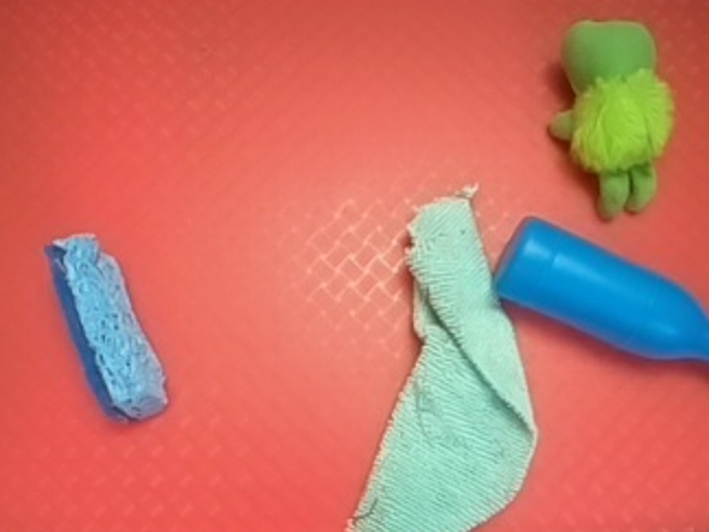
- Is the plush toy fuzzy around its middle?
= Yes, it has fluffy bright green fur around its middle.
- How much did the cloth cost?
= I can't tell the cloth's price from a photo.
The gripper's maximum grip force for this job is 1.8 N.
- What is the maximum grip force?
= The maximum grip force is 1.8 N.
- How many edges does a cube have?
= A cube has 12 edges.
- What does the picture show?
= A green plush toy, a blue bottle-shaped object, a pale green cloth and a blue spongy block lie on a red textured surface.
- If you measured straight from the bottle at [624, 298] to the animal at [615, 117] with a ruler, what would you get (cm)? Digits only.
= 7.1
